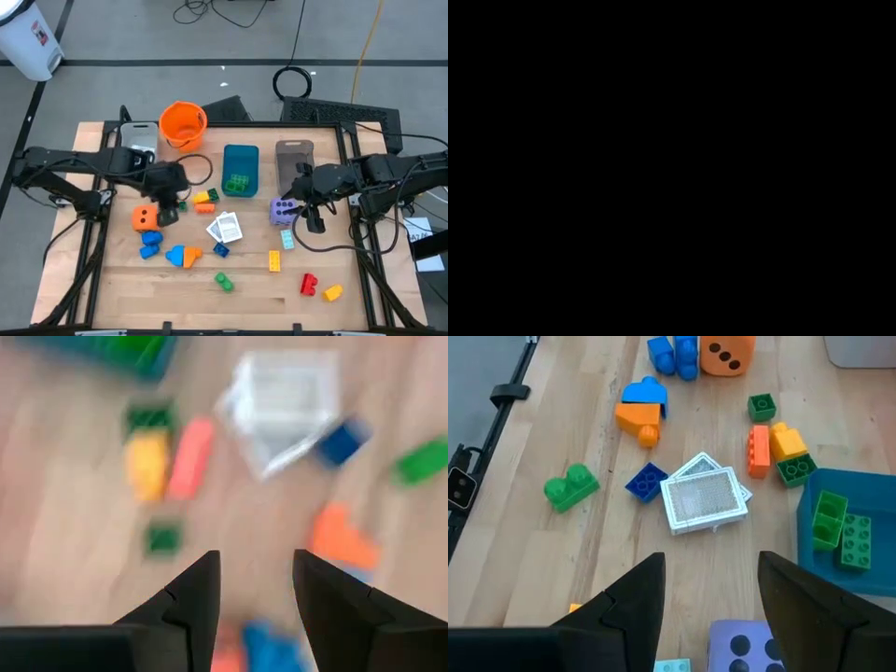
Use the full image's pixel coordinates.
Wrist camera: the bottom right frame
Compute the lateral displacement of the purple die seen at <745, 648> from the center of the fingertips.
4.4 centimeters right
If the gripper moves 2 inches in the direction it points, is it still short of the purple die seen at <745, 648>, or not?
yep
